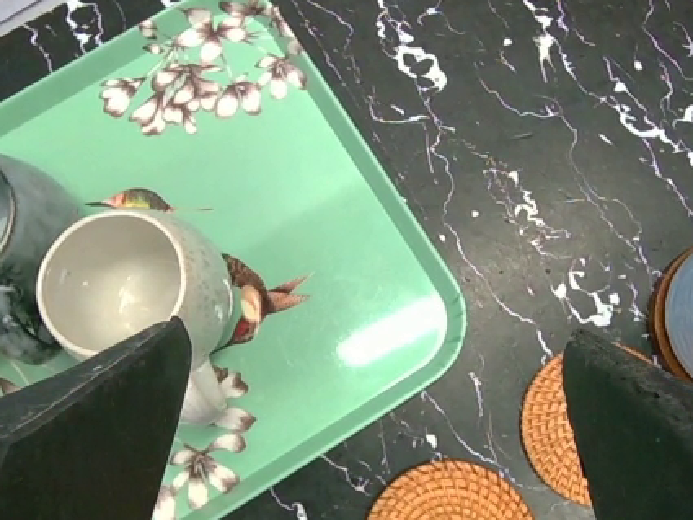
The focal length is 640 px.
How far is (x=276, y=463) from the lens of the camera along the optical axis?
0.389 metres

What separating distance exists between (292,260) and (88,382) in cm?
31.0

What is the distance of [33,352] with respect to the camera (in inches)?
13.71

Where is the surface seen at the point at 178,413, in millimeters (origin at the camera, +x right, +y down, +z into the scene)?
(-38, 35, 147)

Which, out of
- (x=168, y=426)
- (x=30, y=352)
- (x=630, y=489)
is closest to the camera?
(x=630, y=489)

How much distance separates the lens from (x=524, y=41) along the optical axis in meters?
0.437

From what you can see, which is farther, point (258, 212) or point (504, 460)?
point (258, 212)

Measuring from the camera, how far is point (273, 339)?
407 millimetres

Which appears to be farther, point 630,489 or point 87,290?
point 87,290

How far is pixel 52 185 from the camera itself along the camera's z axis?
389 millimetres

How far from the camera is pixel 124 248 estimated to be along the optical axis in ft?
1.205

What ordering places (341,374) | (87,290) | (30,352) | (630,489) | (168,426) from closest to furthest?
1. (630,489)
2. (168,426)
3. (30,352)
4. (87,290)
5. (341,374)

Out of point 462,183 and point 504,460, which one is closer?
point 504,460

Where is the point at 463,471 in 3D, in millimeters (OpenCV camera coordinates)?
(71, 128, 382)

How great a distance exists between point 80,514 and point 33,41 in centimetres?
45.4

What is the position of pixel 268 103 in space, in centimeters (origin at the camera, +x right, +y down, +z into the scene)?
(-5.3, -10.6, 43.8)

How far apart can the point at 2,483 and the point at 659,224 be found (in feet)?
1.346

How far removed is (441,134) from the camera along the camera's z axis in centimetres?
42.9

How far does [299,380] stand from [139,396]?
282 millimetres

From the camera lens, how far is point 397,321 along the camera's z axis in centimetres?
40.3

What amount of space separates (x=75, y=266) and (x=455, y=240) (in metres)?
0.227

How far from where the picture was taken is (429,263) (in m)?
0.400

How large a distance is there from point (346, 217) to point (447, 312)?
0.293 feet
